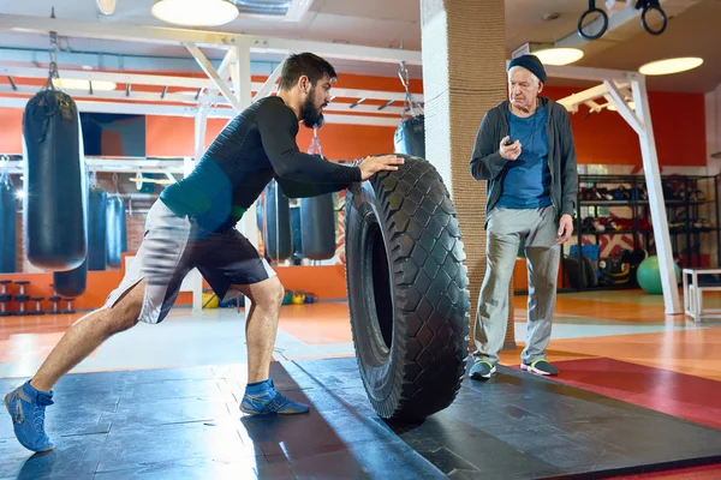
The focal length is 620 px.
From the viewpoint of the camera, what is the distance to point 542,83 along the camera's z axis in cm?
310

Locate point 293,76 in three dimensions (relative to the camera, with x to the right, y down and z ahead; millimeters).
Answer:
(-247, -608, 2281)

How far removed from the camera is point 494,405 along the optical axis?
95.2 inches

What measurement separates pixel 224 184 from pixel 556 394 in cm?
162

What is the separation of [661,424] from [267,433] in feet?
4.45

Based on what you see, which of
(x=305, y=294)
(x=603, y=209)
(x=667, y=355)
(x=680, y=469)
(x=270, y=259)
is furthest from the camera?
(x=603, y=209)

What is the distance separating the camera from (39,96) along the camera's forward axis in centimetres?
425

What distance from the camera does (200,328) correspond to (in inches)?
254

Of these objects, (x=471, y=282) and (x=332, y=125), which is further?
(x=332, y=125)

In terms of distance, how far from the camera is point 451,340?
1.96 m

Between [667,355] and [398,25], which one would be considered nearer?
[667,355]

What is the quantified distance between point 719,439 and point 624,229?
994 cm

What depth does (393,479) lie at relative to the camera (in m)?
1.63

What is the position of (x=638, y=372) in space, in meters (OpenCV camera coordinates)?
(1.45, 0.69, 3.21)

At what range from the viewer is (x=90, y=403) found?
102 inches

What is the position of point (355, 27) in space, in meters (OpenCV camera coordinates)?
(-0.08, -2.98, 8.59)

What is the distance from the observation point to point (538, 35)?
9125 millimetres

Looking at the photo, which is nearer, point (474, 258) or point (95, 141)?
point (474, 258)

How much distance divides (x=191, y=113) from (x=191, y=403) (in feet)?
20.8

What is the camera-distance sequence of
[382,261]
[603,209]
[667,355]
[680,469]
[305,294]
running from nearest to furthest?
[680,469], [382,261], [667,355], [305,294], [603,209]

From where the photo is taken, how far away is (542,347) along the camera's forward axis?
3.22 m

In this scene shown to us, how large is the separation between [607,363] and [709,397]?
91 centimetres

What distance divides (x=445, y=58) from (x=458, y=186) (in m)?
0.84
